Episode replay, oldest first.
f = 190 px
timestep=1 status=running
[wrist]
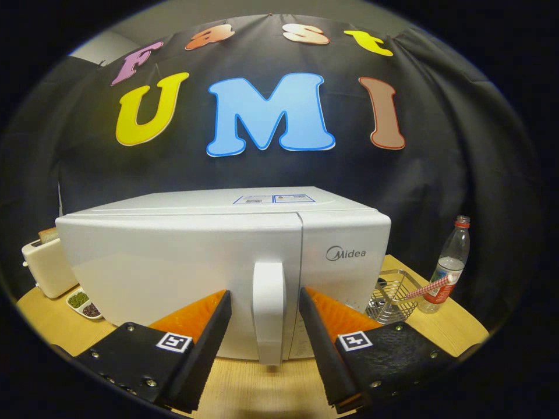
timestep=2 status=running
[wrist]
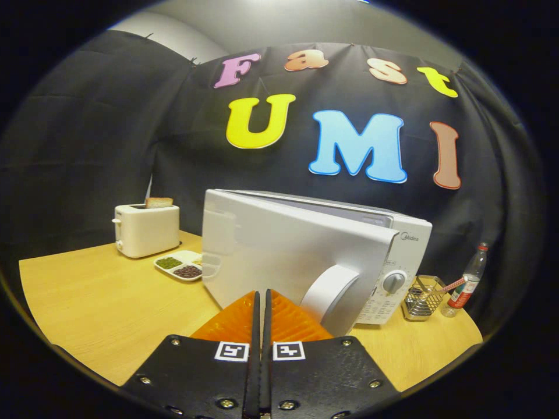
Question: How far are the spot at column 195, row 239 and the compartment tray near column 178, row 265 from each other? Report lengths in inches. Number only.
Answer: 12.1

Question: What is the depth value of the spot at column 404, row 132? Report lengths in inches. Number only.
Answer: 20.6

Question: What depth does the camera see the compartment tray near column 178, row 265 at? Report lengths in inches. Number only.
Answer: 16.9

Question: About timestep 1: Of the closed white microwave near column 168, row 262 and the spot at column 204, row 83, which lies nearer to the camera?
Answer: closed white microwave near column 168, row 262

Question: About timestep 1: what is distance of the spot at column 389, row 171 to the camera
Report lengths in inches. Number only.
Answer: 19.3

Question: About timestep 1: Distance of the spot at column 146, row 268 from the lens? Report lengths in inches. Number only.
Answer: 4.7

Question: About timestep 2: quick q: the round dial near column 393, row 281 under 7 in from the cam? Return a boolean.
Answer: false

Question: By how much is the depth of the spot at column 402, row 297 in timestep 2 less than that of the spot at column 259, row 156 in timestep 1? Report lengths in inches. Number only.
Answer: 9.3

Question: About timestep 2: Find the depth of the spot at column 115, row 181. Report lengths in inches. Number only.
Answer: 26.4

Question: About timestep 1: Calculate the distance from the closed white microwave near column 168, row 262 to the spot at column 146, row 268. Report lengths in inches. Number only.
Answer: 1.0

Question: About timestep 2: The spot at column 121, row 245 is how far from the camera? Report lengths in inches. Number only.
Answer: 16.3

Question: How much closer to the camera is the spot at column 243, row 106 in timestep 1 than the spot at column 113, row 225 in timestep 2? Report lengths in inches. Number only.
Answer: 9.4

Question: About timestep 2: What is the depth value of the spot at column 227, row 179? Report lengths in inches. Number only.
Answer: 30.1

